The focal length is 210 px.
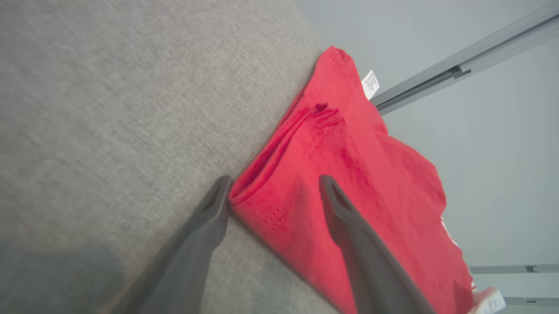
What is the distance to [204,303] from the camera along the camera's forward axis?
7.7 cm

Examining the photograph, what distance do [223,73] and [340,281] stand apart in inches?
5.20

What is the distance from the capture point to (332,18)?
49.2cm

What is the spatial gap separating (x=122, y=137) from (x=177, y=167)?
21 mm

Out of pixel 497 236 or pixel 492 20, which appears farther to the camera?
pixel 497 236

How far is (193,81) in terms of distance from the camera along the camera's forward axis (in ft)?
0.326

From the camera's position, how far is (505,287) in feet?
2.856

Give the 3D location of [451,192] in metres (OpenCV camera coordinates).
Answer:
(0.610, 0.091, 0.745)

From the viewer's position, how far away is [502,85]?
0.487 metres

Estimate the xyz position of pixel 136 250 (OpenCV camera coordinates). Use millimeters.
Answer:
(-47, 27, 68)

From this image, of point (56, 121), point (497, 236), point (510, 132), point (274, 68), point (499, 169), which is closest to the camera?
point (56, 121)

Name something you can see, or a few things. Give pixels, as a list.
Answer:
- garment (371, 174)

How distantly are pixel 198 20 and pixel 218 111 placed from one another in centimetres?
5.6

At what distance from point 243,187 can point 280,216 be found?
2.3 centimetres

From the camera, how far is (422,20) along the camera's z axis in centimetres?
44.5

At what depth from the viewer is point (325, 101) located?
17.1cm

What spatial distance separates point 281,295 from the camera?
9.8 centimetres

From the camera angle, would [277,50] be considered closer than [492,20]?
Yes
